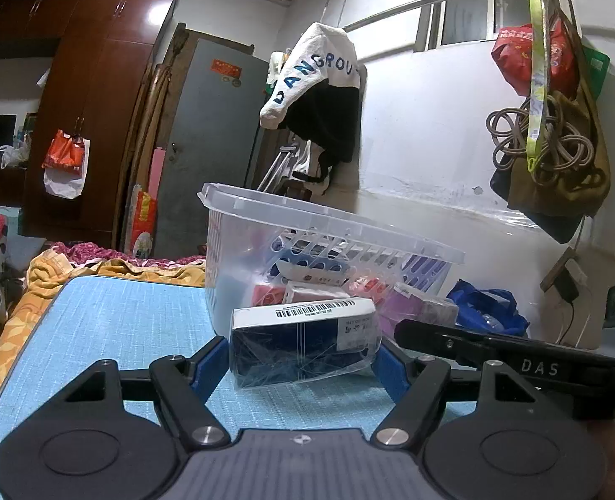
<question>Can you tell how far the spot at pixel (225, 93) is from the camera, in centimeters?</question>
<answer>239.4 cm</answer>
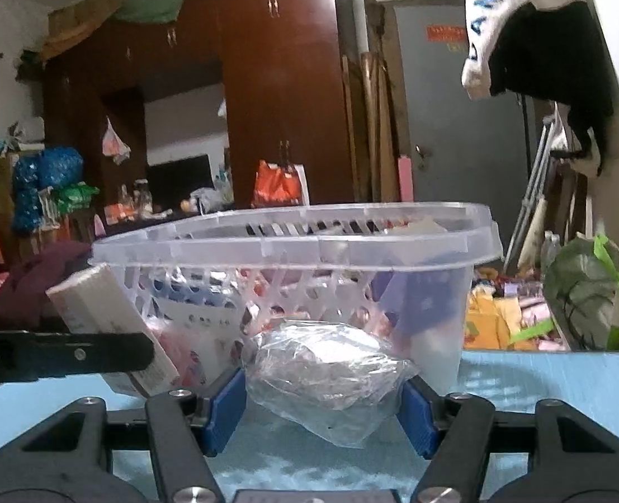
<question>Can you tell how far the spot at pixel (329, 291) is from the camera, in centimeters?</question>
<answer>21.6 cm</answer>
